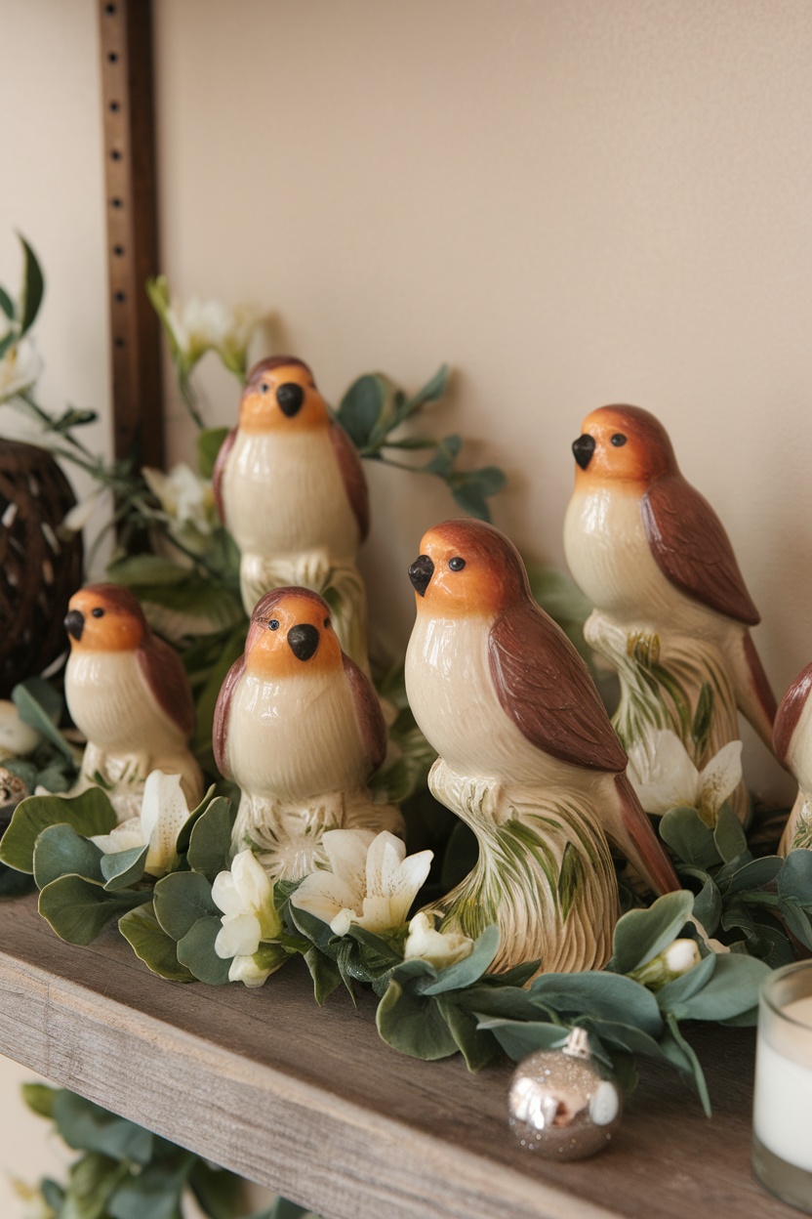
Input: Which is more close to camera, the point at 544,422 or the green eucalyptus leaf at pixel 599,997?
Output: The green eucalyptus leaf at pixel 599,997.
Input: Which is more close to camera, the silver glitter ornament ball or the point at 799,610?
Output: The silver glitter ornament ball.
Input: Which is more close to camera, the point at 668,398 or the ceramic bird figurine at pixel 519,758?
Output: The ceramic bird figurine at pixel 519,758.
